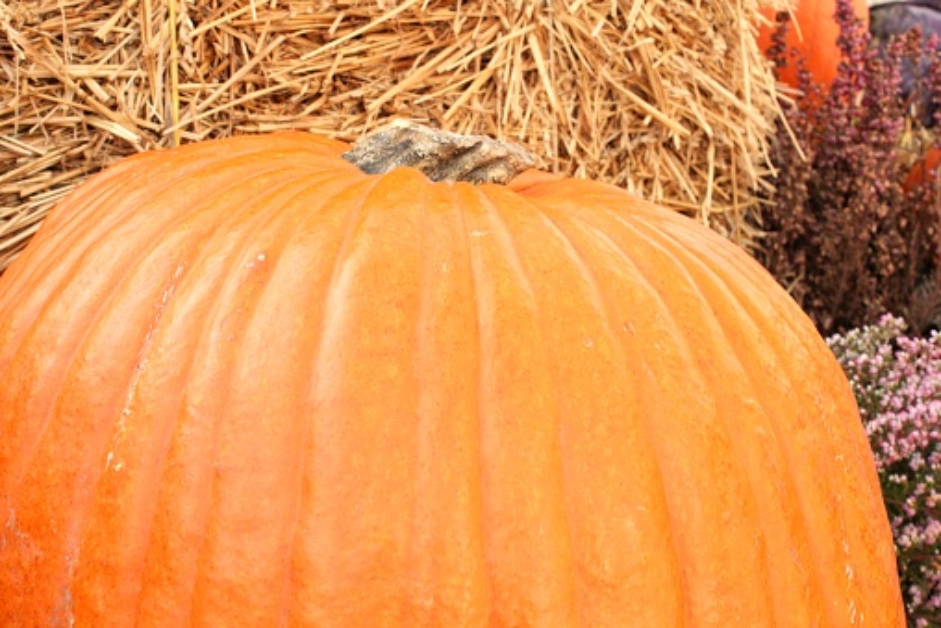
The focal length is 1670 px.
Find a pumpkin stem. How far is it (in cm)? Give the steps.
Location: (439, 154)
Edge pixels: (345, 152), (534, 163)
Apparent size = sqrt((534 - 345)^2 + (163 - 152)^2) = 189 px
Real size: about 10.0 cm
Distance = focal length * real size / apparent size = 1670 * 10.0 / 189 = 88.4 cm
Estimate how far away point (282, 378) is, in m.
0.737
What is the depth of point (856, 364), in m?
1.120
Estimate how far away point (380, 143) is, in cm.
88.7
